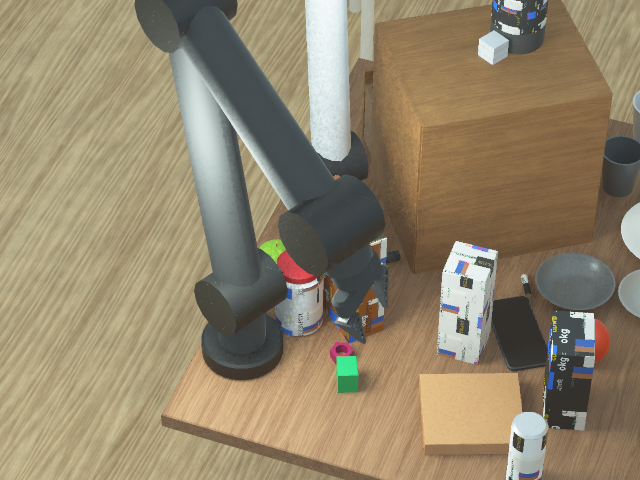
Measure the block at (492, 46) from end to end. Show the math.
Real size ≈ 5.3 cm
Edges: (480, 38), (506, 56)
Size in pixels = sqrt((506 - 480)^2 + (56 - 38)^2) = 32 px
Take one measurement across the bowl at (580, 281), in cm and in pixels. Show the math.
Real size ≈ 12.9 cm
Edges: (535, 281), (614, 281)
Size in pixels = 614 - 535 = 79 px
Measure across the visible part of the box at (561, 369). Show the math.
Real size ≈ 7.2 cm
Edges: (545, 367), (592, 373)
Size in pixels = sqrt((592 - 545)^2 + (373 - 367)^2) = 47 px
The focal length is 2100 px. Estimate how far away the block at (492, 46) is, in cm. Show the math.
Depth = focal length * real size / size in pixels = 2100 * 5.3 / 32 = 347.8 cm
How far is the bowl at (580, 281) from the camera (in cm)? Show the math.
Depth = focal length * real size / size in pixels = 2100 * 12.9 / 79 = 342.9 cm
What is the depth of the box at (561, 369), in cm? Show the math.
Depth = focal length * real size / size in pixels = 2100 * 7.2 / 47 = 321.7 cm
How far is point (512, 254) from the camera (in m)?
3.490
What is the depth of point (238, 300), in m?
3.183
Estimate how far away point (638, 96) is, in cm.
362.7
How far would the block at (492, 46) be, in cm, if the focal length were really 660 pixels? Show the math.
Depth = focal length * real size / size in pixels = 660 * 5.3 / 32 = 109.3 cm
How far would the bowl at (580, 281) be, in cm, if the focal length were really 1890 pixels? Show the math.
Depth = focal length * real size / size in pixels = 1890 * 12.9 / 79 = 308.6 cm
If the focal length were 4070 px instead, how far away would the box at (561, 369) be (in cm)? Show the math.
Depth = focal length * real size / size in pixels = 4070 * 7.2 / 47 = 623.5 cm
